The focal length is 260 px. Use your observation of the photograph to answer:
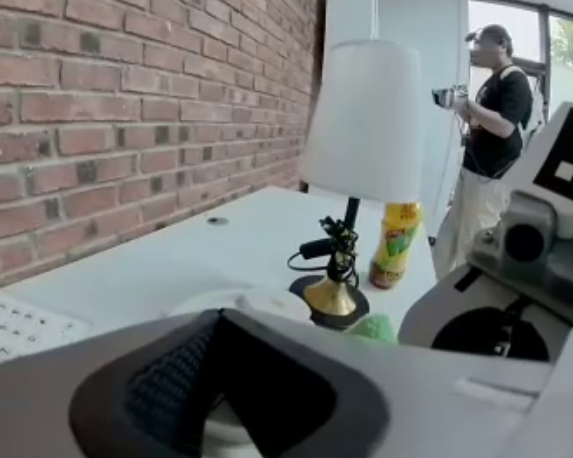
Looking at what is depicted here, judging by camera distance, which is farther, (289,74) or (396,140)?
(289,74)

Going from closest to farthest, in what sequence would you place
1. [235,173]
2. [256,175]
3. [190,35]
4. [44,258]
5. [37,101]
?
1. [37,101]
2. [44,258]
3. [190,35]
4. [235,173]
5. [256,175]

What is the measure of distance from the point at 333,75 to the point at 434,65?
2.839 meters

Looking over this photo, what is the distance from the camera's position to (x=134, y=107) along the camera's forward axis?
1.411ft

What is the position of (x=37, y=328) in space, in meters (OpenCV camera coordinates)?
(-0.275, 0.132, 0.216)

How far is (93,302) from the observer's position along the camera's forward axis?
0.330 meters

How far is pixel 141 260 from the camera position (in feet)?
1.521

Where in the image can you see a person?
(495, 119)

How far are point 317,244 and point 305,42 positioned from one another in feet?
4.197

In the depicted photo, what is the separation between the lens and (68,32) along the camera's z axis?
0.818ft

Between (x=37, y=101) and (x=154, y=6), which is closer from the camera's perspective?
(x=37, y=101)

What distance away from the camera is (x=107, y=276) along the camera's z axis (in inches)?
15.44

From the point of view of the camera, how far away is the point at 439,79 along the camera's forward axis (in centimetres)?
229.6

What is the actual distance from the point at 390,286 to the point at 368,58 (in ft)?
1.330

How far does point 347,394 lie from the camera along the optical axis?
0.058 meters

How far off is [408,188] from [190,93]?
54.7 centimetres

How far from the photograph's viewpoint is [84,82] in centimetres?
31.2

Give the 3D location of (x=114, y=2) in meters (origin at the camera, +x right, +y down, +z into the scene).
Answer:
(-0.293, -0.408, 0.296)
